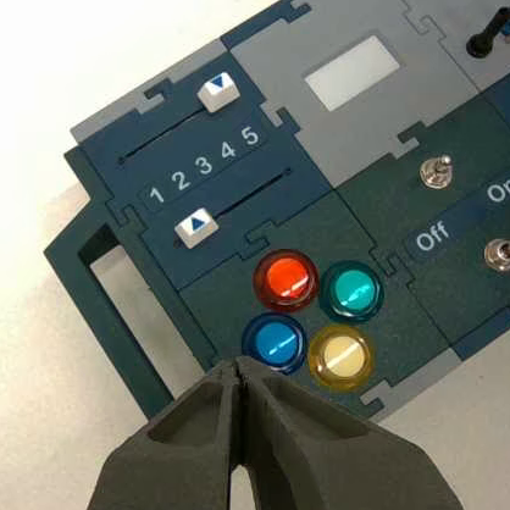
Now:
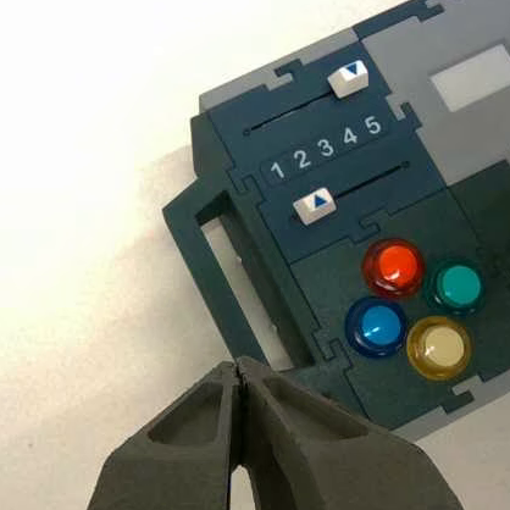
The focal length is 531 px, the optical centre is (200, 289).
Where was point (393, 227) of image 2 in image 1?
[281, 238]
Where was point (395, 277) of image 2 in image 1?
[288, 290]
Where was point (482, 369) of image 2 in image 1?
[389, 373]
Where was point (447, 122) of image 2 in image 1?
[326, 122]
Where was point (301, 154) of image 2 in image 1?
[180, 175]
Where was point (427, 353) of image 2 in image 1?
[330, 364]
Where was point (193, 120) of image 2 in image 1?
[66, 155]
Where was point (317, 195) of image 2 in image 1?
[194, 217]
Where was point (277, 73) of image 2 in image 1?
[147, 96]
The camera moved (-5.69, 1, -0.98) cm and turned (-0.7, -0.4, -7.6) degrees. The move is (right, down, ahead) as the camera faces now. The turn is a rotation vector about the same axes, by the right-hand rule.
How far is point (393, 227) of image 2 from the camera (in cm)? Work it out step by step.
In image 1: (281, 238)
Lens distortion: small
Corrected for the turn = (281, 238) rotated by (0.7, 0.4, 7.6) degrees = (291, 243)
Disparity in x = 291 - 393 = -102 px
Pixels from centre = 291 - 200 = 91 px
Depth = (focal length * move right - pixels from centre * move ahead) / disparity = (531 * (-5.69) - 91 * (-0.98)) / (-102) = (-3021.39 - (-89.18)) / (-102) = -2932.21 / (-102) = 28.7 cm
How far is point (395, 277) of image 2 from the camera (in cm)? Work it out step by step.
In image 1: (288, 290)
Lens distortion: small
Corrected for the turn = (288, 290) rotated by (0.7, 0.4, 7.6) degrees = (291, 295)
Disparity in x = 291 - 395 = -104 px
Pixels from centre = 291 - 200 = 91 px
Depth = (focal length * move right - pixels from centre * move ahead) / disparity = (531 * (-5.69) - 91 * (-0.98)) / (-104) = (-3021.39 - (-89.18)) / (-104) = -2932.21 / (-104) = 28.2 cm
